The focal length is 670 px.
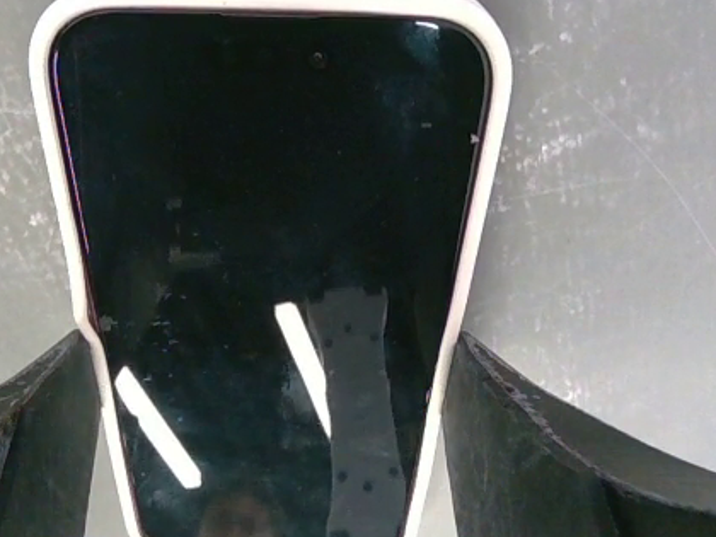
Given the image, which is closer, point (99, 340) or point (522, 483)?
point (522, 483)

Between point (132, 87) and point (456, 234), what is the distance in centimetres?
6.0

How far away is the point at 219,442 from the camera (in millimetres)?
148

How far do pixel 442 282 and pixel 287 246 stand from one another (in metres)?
0.030

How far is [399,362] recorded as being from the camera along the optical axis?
138 millimetres

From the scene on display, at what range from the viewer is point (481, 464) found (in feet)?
0.392

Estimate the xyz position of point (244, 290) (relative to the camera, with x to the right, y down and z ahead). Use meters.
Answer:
(-0.021, 0.004, 0.125)

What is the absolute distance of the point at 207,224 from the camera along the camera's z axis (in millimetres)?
116

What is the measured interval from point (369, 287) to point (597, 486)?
0.193 ft

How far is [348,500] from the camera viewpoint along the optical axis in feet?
0.531

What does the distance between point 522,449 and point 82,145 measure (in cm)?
8.3

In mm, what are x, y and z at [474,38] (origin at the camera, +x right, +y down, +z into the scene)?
(18, -35, 102)

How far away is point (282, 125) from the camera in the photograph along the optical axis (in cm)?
10.7

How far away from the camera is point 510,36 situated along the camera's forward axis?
118mm

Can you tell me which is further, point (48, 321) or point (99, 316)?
point (48, 321)

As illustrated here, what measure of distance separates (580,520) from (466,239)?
0.054 meters

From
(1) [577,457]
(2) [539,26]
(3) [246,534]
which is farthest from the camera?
(3) [246,534]

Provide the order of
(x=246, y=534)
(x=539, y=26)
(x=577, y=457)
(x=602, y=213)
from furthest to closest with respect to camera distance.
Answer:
(x=246, y=534) > (x=602, y=213) > (x=539, y=26) > (x=577, y=457)

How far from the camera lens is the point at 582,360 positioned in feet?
0.522

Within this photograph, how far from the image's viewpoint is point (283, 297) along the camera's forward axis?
126 mm

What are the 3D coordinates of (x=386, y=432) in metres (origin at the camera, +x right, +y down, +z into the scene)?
(0.006, 0.036, 0.149)

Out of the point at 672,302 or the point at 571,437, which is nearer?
the point at 571,437
